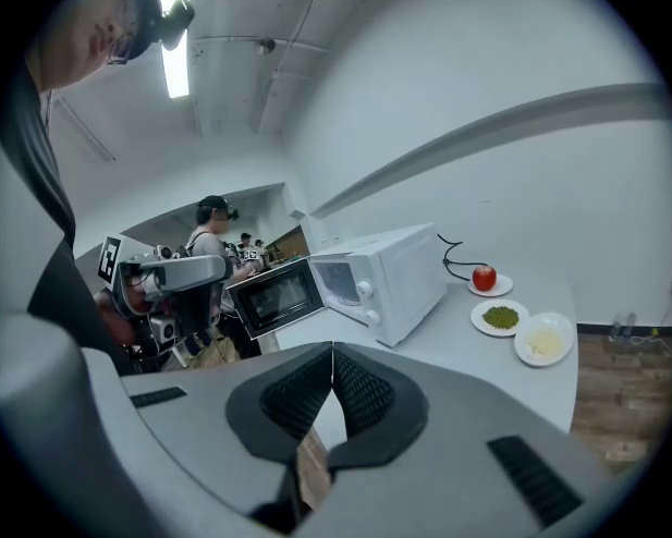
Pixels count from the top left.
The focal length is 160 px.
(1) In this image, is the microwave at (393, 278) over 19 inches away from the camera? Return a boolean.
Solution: False
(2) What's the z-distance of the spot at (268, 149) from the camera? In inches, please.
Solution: Its depth is about 90.4 inches.
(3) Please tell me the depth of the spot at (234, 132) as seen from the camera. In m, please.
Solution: 1.942 meters from the camera.
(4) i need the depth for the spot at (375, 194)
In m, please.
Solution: That's 1.628 meters.
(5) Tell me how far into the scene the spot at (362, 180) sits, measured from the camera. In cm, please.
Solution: 155.4 centimeters.
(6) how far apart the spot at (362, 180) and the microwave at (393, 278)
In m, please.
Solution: approx 1.530 meters
